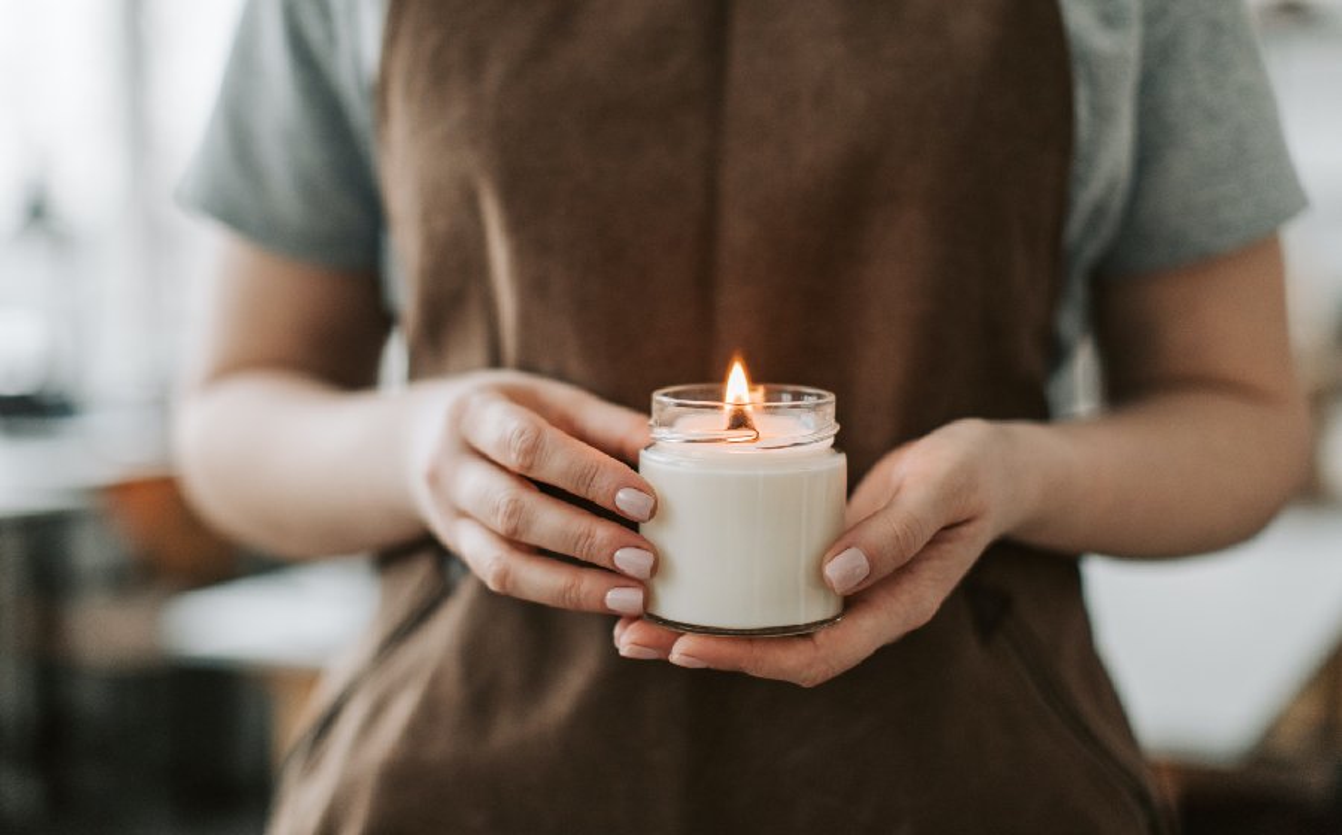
Q1. Camera-to-candle range? Measure in inches.
A1. 26.3 inches

Q2. Estimate, in the real 3D scene, the distance from the candle at <743, 507> to the spot at <637, 676>. Measure in inches.
A2. 4.7 inches

Q3. What's the range from the camera to the spot at <1004, 106>? Measure in inches.
A3. 29.7 inches

Q4. Report the depth value at the spot at <637, 676>. Measure in inches.
A4. 29.8 inches

Q5. Estimate the distance between the camera and the spot at <1172, 465>. Measure in inches.
A5. 31.1 inches

Q6. I want to know how far the spot at <1172, 465> is from the spot at <1204, 376>. Measure in inches.
A6. 1.9 inches

Q7. What distance separates the spot at <1204, 376> from the camera? Measure in inches.
A7. 31.9 inches

